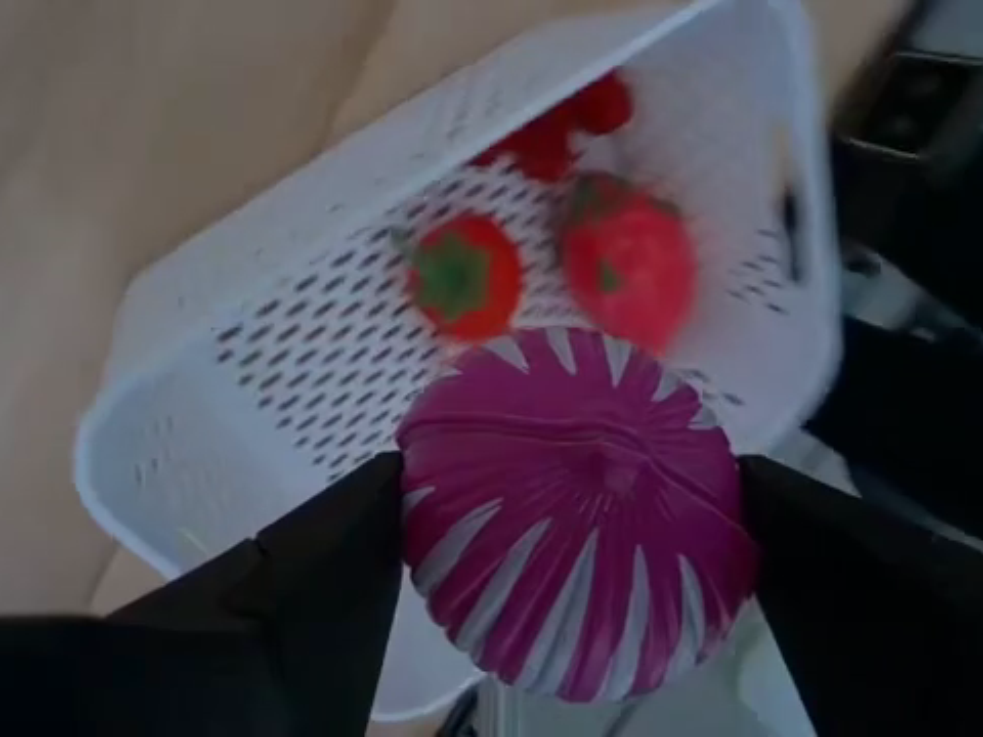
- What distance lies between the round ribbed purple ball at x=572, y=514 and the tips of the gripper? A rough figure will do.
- 2 centimetres.
